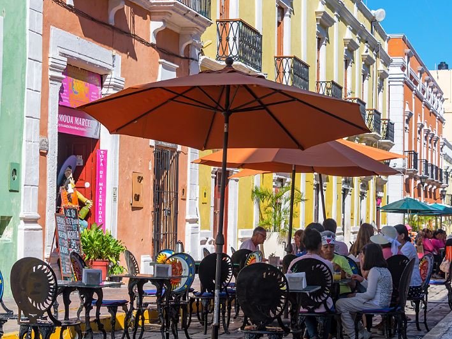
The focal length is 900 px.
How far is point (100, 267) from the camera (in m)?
13.74
